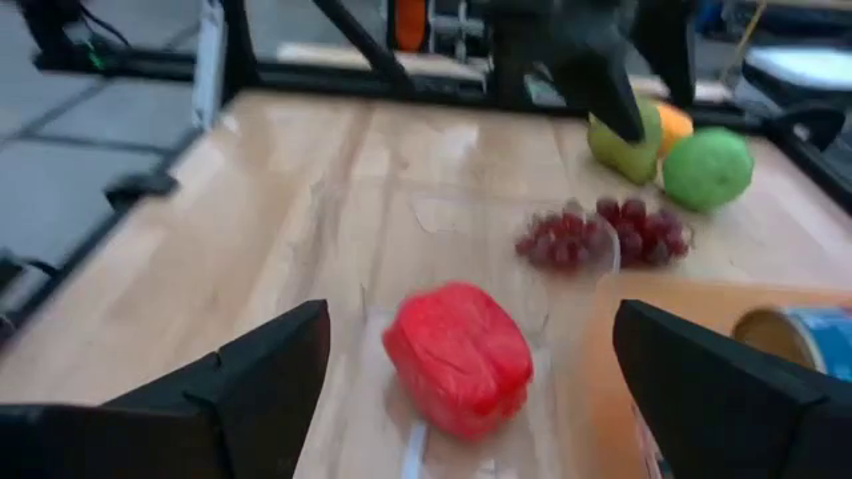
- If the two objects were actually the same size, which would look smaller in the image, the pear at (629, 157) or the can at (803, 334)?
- The pear
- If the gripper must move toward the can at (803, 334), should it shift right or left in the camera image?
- Right
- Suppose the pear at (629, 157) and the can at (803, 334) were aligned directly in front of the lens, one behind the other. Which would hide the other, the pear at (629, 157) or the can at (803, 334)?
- The can
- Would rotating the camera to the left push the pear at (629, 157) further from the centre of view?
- Yes
